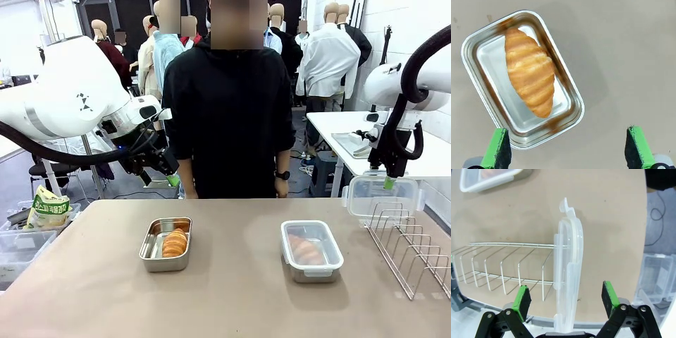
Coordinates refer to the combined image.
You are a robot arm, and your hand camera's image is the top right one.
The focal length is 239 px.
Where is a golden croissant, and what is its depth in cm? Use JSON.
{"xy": [530, 72], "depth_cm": 33.7}
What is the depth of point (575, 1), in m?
0.386
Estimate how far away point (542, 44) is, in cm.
37.5
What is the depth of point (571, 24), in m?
0.387
